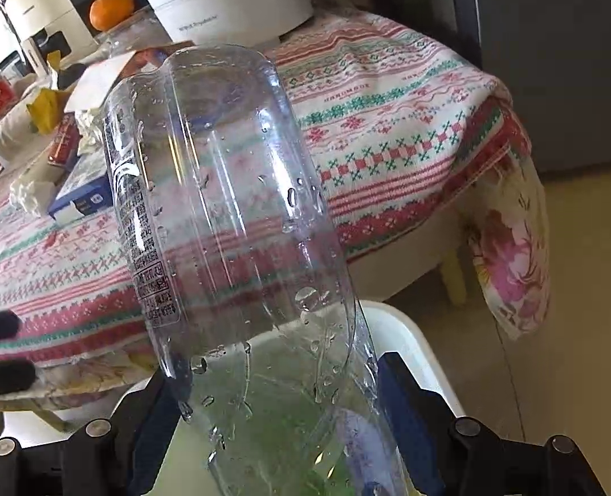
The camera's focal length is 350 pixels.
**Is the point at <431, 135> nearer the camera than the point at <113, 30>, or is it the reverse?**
the point at <431, 135>

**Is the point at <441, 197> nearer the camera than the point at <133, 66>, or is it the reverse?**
the point at <441, 197>

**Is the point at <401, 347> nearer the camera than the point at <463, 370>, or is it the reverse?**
the point at <401, 347>

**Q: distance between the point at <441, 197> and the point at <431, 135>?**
0.040 m

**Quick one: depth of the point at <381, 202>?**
0.208 m

